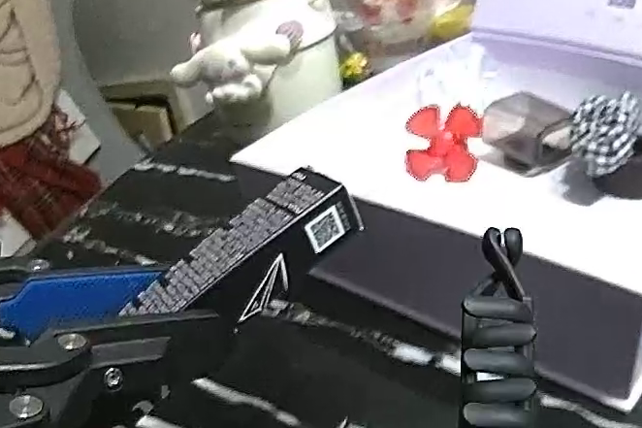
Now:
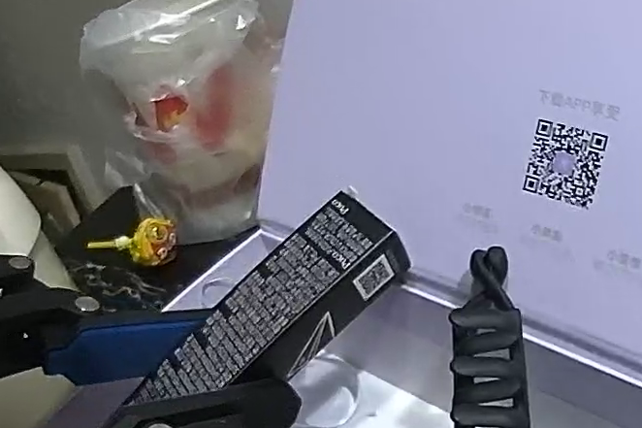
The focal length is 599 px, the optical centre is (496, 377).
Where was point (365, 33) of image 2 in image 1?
out of view
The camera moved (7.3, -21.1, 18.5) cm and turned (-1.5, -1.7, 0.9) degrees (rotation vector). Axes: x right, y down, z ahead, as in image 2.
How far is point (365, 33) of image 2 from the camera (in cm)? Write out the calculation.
Match in image 1: out of view, so can't triangulate
Depth by eye ≈ 15.5 cm
